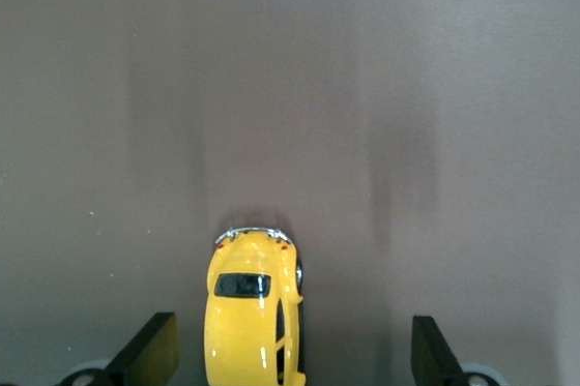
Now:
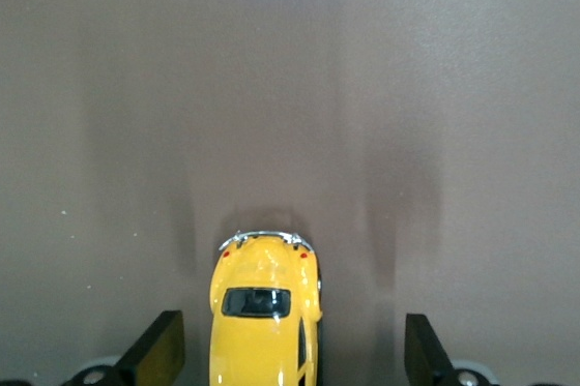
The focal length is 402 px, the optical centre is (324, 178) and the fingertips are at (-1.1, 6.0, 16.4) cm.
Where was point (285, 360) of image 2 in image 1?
[266, 335]
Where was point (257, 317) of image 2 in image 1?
[243, 297]
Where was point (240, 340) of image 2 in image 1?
[230, 318]
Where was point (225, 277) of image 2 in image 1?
[218, 265]
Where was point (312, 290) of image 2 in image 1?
[291, 277]
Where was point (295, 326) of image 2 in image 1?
[274, 305]
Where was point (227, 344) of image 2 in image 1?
[219, 321]
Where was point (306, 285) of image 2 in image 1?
[285, 272]
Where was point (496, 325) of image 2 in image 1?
[458, 312]
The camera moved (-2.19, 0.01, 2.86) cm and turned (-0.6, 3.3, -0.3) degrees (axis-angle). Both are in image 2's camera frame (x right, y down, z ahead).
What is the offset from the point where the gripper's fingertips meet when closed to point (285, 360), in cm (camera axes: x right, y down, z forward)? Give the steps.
In image 1: (266, 335)
Lens distortion: small
With the camera's turn undone = (266, 335) rotated by (0.6, -3.3, 0.3) degrees = (242, 331)
Parallax in x = 242 − 285 = -43 px
Pixels from centre = 242 − 324 = -82 px
Depth = (focal length × move right − pixels from centre × move ahead) / parallax = (402 × (-2.19) − (-82) × 2.86) / (-43) = (-880.38 − (-234.52)) / (-43) = -645.86 / (-43) = 15.0 cm
Right of the camera = (x − centre x) × depth / focal length = (285 − 324) × 15.0 / 402 = -1.5 cm
Down from the camera = (y − centre y) × depth / focal length = (360 − 178) × 15.0 / 402 = 6.8 cm
From the fingertips = (right, down, depth) − fingertips = (-1.5, 6.8, 15.0) − (-1.1, 6.0, 16.4) = (-0.4, 0.8, -1.4) cm
Between the fingers? yes
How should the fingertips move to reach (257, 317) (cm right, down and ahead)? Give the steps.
In image 1: (243, 297)
Lens distortion: small
With the camera's turn undone = (243, 297) rotated by (0.6, -3.3, 0.3) degrees = (218, 294)
Parallax in x = 218 − 257 = -39 px
Pixels from centre = 218 − 324 = -106 px
Depth = (focal length × move right − pixels from centre × move ahead) / parallax = (402 × (-2.19) − (-106) × 2.86) / (-39) = (-880.38 − (-303.16)) / (-39) = -577.22 / (-39) = 14.8 cm
Right of the camera = (x − centre x) × depth / focal length = (257 − 324) × 14.8 / 402 = -2.5 cm
Down from the camera = (y − centre y) × depth / focal length = (317 − 178) × 14.8 / 402 = 5.1 cm
From the fingertips = (right, down, depth) − fingertips = (-2.5, 5.1, 14.8) − (-1.1, 6.0, 16.4) = (-1.4, -0.9, -1.6) cm
Between the fingers? maybe
